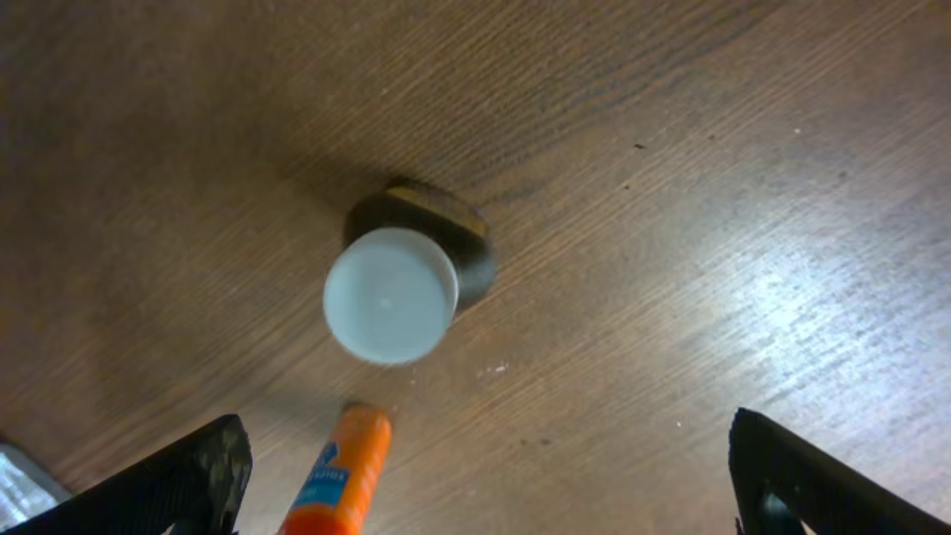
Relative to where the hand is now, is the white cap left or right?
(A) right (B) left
B
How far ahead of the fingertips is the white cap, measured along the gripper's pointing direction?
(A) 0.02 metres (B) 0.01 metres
A
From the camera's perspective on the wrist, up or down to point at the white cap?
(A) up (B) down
A
